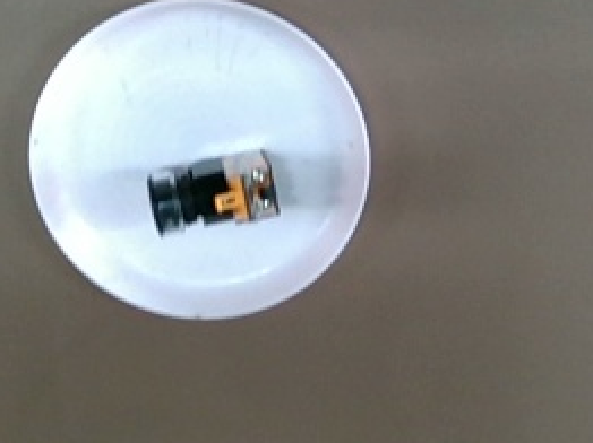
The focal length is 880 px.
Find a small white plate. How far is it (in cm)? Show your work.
Position in the image: (182, 77)
Edges: (30, 158), (367, 158)
Apparent size = 367 − 30 = 337 px
Real size ≈ 18.5 cm
Depth = focal length × real size / apparent size = 880 × 18.5 / 337 = 48.3 cm
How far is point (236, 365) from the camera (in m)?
0.54
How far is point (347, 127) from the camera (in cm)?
48.2
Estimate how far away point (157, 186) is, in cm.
46.6
